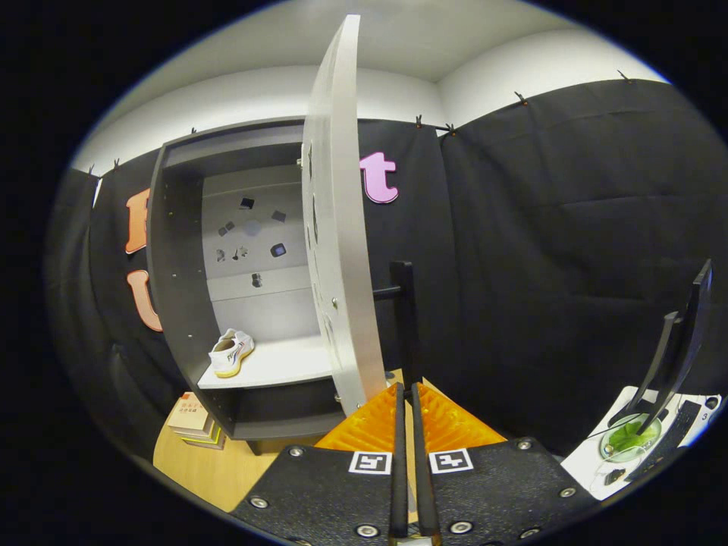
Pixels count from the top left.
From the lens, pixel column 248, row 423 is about 18.6 in away.
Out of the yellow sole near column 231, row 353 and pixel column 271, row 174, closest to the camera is the yellow sole near column 231, row 353.
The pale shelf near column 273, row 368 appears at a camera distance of 19.1 in.
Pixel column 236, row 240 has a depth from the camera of 25.9 in.
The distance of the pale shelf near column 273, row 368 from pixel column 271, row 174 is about 24.2 in.
